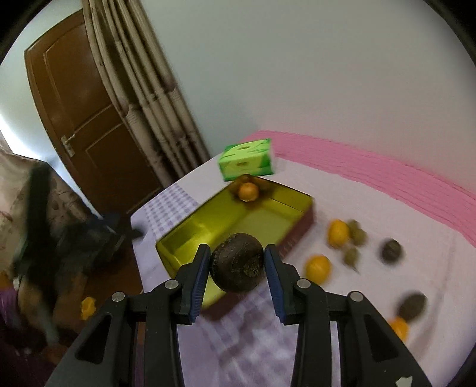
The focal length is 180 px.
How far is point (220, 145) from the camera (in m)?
1.085
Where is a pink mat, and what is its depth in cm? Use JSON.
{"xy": [372, 170], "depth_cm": 32.1}
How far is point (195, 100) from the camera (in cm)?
95.9
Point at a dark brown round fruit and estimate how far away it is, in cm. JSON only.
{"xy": [237, 262], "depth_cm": 10.6}
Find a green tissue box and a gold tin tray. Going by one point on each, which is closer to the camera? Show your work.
Green tissue box: at (248, 163), depth ≈ 42.5 cm
Gold tin tray: at (184, 235), depth ≈ 34.2 cm
Comparison: 34.2 < 42.5
Answer: gold tin tray
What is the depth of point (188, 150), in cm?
123.3
